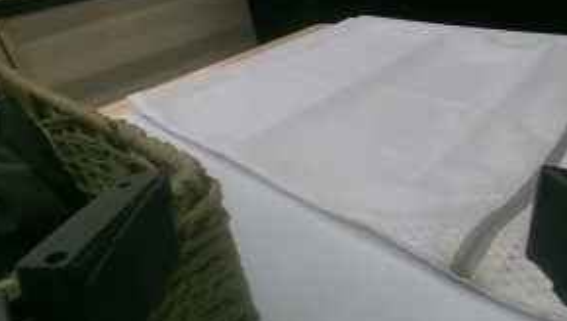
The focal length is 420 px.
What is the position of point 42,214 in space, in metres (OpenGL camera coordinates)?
(-0.112, -0.025, -0.204)

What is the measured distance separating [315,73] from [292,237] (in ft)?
0.95

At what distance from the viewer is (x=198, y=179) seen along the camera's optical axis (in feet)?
0.38

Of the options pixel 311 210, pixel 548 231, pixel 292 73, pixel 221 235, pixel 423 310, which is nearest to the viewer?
pixel 548 231

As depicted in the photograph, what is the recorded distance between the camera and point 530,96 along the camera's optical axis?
1.280ft

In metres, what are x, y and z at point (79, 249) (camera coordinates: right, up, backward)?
(-0.030, -0.013, -0.064)

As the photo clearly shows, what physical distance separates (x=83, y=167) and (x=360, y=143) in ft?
0.73

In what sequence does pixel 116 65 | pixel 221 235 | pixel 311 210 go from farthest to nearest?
pixel 116 65 → pixel 311 210 → pixel 221 235

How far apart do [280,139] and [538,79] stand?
0.910ft

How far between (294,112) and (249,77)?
0.13 m

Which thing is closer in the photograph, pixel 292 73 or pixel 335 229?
pixel 335 229

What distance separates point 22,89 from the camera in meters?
0.24

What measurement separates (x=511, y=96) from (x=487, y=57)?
0.11 meters

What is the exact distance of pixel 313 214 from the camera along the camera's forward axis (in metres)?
0.29

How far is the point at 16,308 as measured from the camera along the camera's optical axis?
0.06 m

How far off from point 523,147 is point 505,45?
255 millimetres

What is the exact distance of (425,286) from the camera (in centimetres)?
22.2

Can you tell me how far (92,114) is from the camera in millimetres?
171

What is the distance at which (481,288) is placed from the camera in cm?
21.3

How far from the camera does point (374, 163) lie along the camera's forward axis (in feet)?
1.09

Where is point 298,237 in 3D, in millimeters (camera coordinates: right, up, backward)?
(10, -50, -272)

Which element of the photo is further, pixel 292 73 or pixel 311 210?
pixel 292 73

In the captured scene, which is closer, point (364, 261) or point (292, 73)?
point (364, 261)
